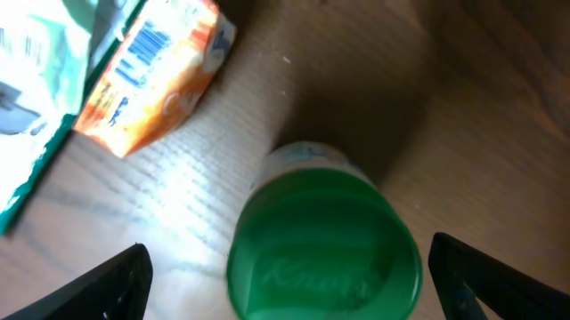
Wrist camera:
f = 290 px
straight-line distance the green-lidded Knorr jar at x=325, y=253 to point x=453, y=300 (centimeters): 3.6
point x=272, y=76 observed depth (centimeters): 16.1
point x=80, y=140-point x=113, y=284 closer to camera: point x=113, y=284
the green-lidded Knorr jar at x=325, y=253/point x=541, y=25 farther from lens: point x=541, y=25
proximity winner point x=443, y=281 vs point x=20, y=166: point x=443, y=281
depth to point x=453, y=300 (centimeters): 7.4
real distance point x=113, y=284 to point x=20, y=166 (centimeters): 13.7
